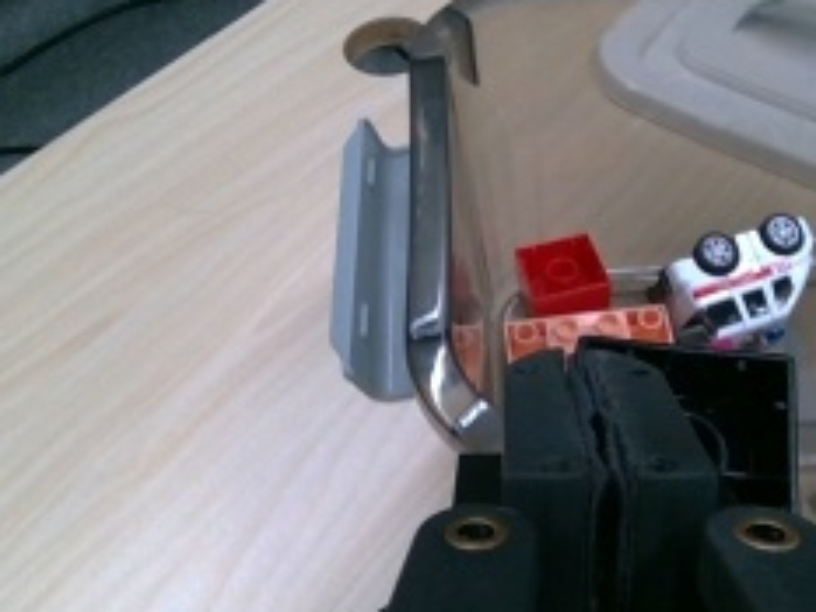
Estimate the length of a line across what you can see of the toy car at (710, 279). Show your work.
Physical size ≈ 5.4 cm
Opposite edges: (660, 279), (803, 279)
Size in pixels = 803 − 660 = 143 px
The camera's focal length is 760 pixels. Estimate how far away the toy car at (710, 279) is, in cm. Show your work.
Distance = focal length × physical size / size in pixels = 760 × 5.4 / 143 = 28.7 cm
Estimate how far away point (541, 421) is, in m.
0.096
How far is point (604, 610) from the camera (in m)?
0.087
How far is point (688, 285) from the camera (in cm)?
28.2
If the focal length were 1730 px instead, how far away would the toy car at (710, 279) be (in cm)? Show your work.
Distance = focal length × physical size / size in pixels = 1730 × 5.4 / 143 = 65.3 cm
